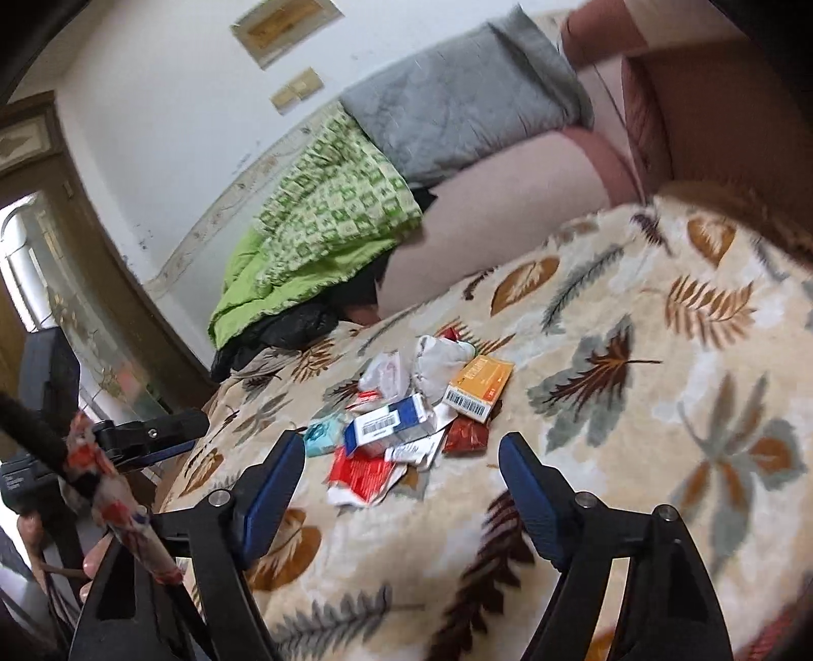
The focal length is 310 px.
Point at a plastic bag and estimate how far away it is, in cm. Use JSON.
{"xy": [438, 356], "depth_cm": 31.7}
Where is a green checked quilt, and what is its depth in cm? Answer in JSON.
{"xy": [343, 207], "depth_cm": 65.7}
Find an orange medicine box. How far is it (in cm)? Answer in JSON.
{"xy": [472, 393], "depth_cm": 28.4}
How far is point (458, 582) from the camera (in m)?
0.191
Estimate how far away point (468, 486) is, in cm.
26.8
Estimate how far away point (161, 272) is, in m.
1.065
